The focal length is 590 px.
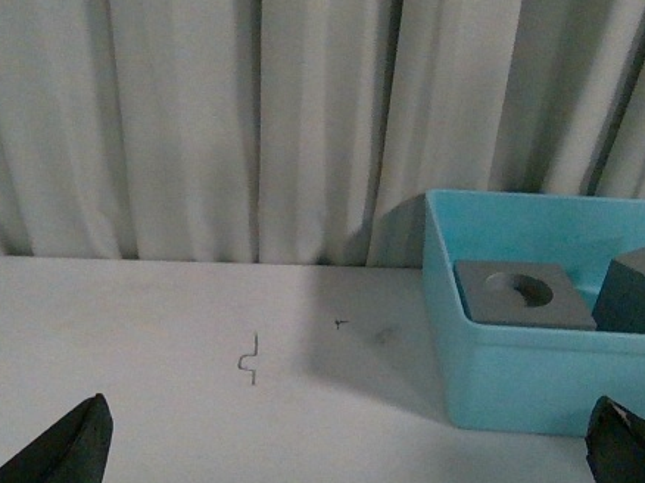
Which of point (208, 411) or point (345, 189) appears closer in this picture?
point (208, 411)

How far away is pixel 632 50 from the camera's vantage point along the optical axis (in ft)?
1.846

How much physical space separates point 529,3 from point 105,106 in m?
0.397

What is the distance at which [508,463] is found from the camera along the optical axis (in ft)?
1.404

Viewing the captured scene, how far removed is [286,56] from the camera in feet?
1.739

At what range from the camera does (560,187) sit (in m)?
0.616

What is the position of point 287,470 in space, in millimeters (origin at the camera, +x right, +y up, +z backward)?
(-25, -164, -410)

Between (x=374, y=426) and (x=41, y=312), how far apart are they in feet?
1.123

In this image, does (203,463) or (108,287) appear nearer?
(203,463)

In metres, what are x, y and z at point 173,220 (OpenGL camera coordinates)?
(-0.161, 0.023, -0.625)

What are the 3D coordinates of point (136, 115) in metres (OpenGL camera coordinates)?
(-0.177, 0.119, -0.554)

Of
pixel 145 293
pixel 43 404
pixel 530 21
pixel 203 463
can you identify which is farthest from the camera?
pixel 145 293

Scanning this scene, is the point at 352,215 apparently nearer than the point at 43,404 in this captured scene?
No

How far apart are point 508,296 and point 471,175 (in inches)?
6.36

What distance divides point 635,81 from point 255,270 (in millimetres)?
417

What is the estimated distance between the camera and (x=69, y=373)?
0.487m

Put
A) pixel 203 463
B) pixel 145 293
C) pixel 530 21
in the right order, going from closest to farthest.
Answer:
pixel 203 463 < pixel 530 21 < pixel 145 293

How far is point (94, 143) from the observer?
0.578 m

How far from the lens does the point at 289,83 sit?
54.3 cm

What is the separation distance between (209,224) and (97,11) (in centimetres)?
23.1

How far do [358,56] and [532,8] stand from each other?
15.6 cm

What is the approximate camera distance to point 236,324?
55.8 cm

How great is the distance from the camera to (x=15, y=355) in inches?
19.80
